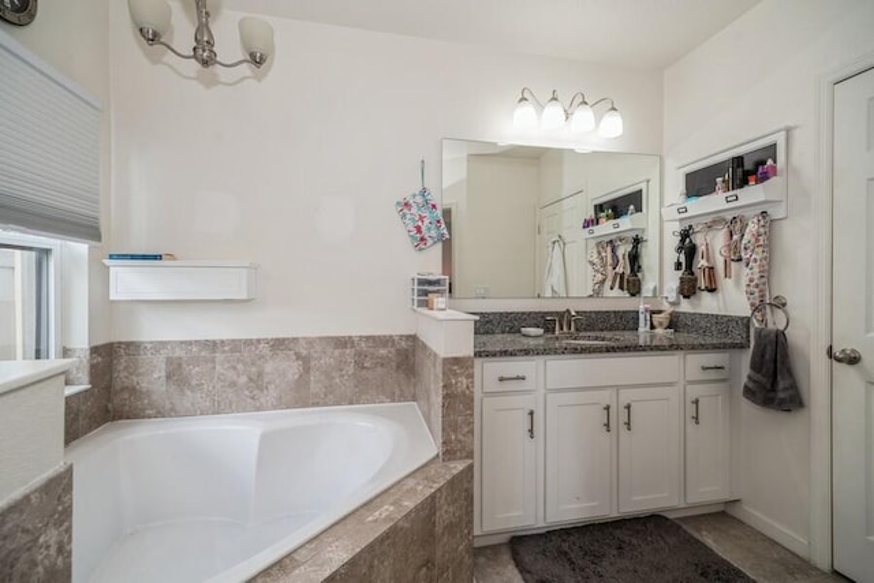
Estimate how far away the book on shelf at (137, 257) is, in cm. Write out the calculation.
Opposite edges: (107, 256), (176, 257)
Physical size ≈ 29.5 cm
Apparent size = sqrt((176 - 107)^2 + (257 - 256)^2) = 69 px
Focal length ≈ 380 px
Depth = focal length * physical size / apparent size = 380 * 29.5 / 69 = 162.5 cm
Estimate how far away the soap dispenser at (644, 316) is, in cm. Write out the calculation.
Opposite edges: (643, 295), (643, 332)
Physical size ≈ 22.0 cm
Apparent size = 332 - 295 = 37 px
Depth = focal length * physical size / apparent size = 380 * 22.0 / 37 = 225.9 cm
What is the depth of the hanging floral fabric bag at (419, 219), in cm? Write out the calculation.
Opposite edges: (410, 194), (434, 245)
Physical size ≈ 30.4 cm
Apparent size = sqrt((434 - 410)^2 + (245 - 194)^2) = 56 px
Depth = focal length * physical size / apparent size = 380 * 30.4 / 56 = 206.3 cm
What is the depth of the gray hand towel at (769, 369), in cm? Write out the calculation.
Opposite edges: (756, 327), (777, 411)
Physical size ≈ 38.4 cm
Apparent size = sqrt((777 - 756)^2 + (411 - 327)^2) = 87 px
Depth = focal length * physical size / apparent size = 380 * 38.4 / 87 = 167.7 cm
